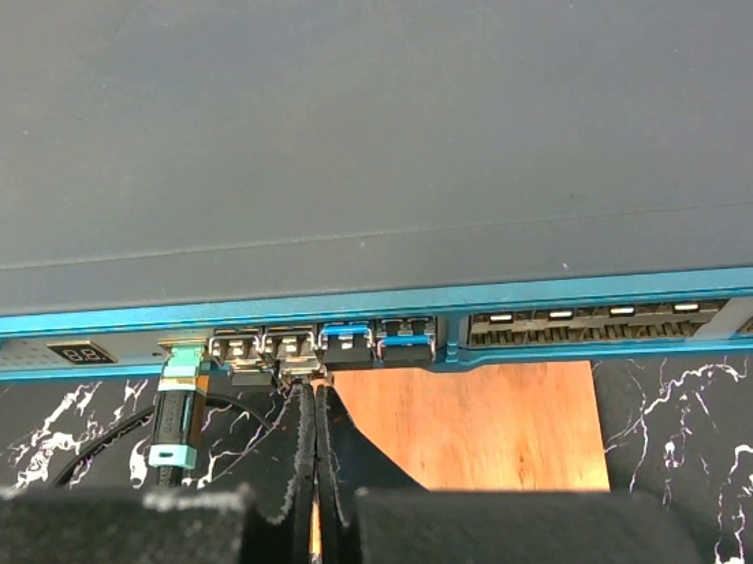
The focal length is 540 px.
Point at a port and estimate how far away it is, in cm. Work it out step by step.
Pixel: (621, 322)
Edge pixels: (468, 330), (713, 317)
Apparent span = √((713 - 468)² + (330 - 317)²) = 245 px
Real span ≈ 5.8 cm
Depth = focal length × real span / apparent span = 540 × 5.8 / 245 = 12.8 cm
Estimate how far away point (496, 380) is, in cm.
42.1
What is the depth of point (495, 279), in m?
0.12
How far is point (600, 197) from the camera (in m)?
0.12
